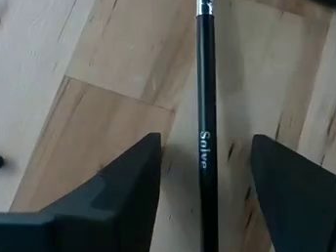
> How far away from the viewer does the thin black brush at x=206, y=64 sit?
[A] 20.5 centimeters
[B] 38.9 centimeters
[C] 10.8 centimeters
[C] 10.8 centimeters
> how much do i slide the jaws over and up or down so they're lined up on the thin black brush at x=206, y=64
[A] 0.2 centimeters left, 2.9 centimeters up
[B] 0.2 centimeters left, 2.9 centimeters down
[A] 0.2 centimeters left, 2.9 centimeters up
